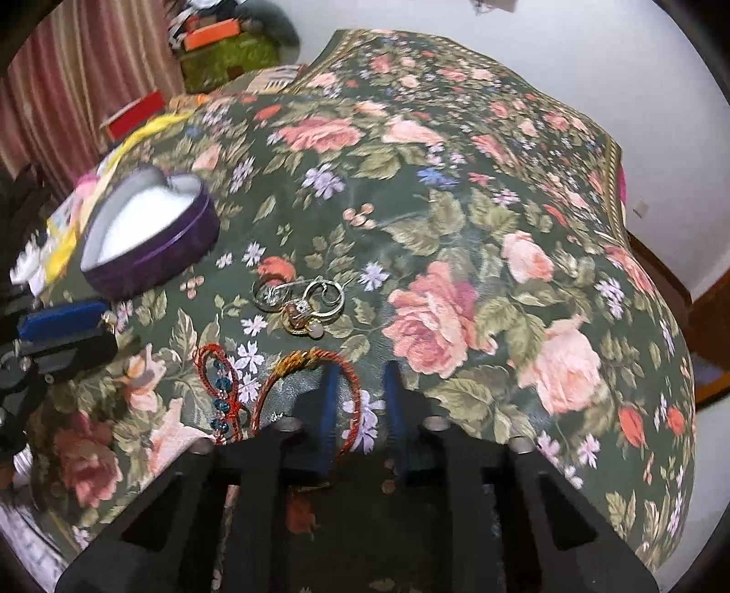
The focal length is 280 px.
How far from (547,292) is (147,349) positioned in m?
0.22

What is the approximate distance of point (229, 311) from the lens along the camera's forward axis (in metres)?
0.14

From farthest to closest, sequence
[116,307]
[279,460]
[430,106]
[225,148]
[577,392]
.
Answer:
[430,106] > [225,148] > [116,307] > [577,392] > [279,460]

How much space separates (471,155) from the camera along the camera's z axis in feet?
0.68

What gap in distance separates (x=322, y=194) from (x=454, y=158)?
105 mm

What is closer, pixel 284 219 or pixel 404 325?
pixel 404 325

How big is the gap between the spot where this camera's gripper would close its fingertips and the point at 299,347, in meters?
0.03

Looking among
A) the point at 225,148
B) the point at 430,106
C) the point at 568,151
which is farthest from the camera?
the point at 568,151

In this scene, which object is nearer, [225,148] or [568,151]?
[225,148]

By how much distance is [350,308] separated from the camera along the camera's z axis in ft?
0.47

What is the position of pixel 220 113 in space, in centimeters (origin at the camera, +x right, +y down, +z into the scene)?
(-15.5, -21.4, 24.1)

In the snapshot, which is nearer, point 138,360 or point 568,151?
point 138,360

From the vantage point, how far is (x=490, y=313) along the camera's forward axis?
0.13 meters

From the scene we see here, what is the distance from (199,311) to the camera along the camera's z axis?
5.45 inches

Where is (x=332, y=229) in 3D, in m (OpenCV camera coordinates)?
(-0.013, -0.040, 0.153)

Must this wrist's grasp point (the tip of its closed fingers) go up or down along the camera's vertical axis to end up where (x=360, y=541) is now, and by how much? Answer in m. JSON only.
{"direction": "down", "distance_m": 0.045}

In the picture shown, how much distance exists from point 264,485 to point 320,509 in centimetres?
4.7

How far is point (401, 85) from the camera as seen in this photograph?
43.4 centimetres

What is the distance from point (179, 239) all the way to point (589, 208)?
1.873ft

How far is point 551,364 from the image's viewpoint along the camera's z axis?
0.10m

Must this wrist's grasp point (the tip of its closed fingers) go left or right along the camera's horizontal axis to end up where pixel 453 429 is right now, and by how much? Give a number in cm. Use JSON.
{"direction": "right", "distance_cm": 2.8}

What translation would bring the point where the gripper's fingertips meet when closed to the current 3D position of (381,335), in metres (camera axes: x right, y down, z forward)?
(0.011, -0.021, 0.005)

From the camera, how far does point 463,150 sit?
8.14 inches

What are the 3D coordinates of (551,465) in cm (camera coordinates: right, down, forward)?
(5.5, 4.6, 5.4)

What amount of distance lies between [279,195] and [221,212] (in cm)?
4.7

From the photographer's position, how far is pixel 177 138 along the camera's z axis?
223 millimetres

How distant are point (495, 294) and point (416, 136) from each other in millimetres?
143
